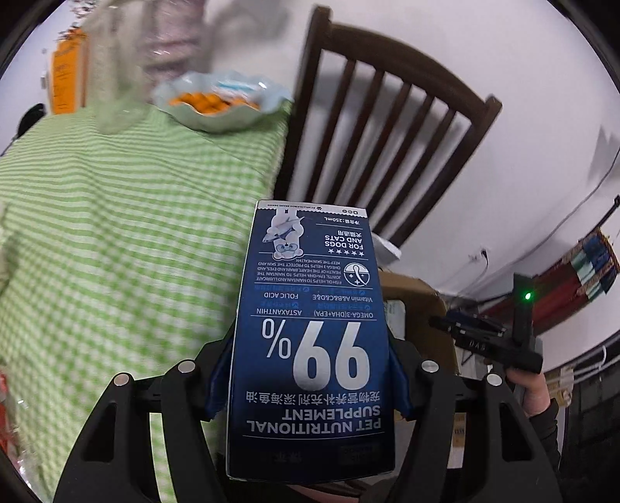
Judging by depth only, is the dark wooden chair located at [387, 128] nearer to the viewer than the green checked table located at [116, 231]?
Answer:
Nope.
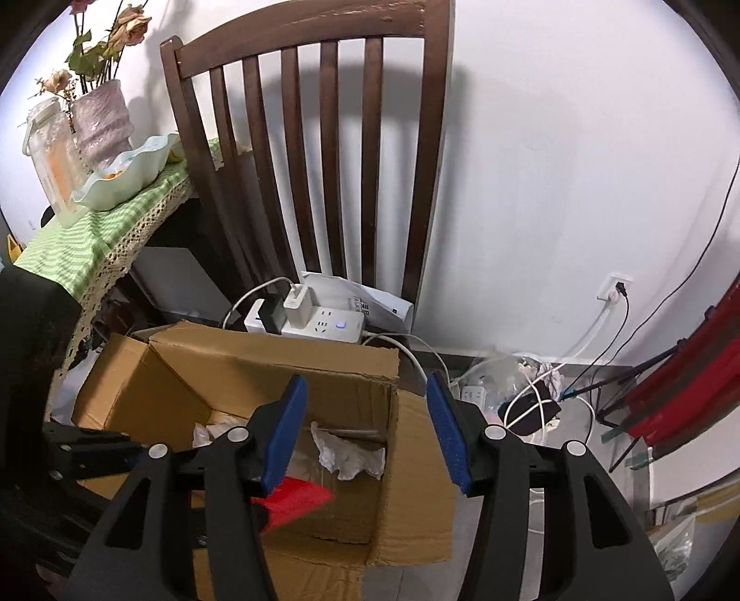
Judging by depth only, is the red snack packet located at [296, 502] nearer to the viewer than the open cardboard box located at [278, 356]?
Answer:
Yep.
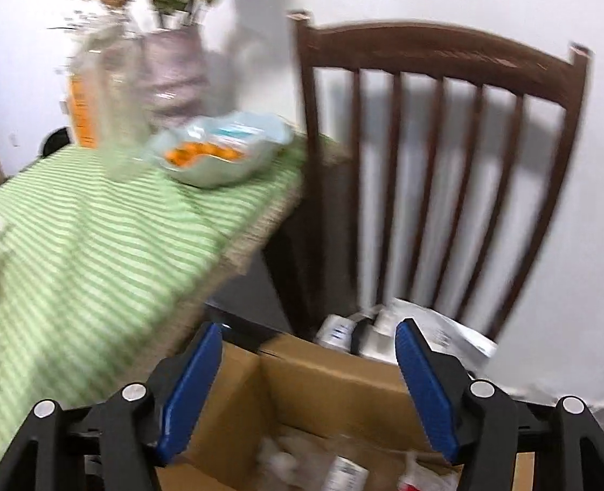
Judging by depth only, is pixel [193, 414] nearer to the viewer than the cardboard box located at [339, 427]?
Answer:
Yep.
